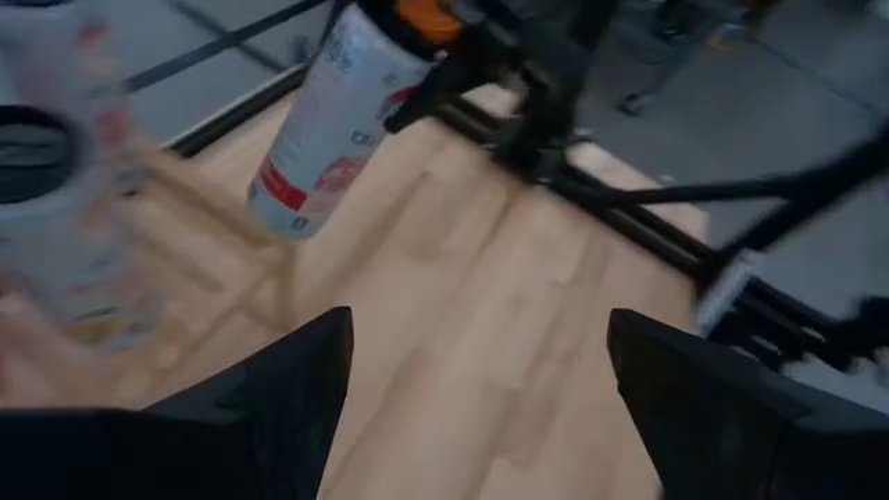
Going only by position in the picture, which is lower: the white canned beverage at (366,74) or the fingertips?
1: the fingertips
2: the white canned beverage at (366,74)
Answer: 1
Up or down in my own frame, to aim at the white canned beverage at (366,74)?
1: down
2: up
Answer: 2
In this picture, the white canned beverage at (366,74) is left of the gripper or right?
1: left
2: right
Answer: 1
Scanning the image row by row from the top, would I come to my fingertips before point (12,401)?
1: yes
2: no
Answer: 1
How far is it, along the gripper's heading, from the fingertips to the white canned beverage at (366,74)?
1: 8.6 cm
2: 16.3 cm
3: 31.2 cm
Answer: 2
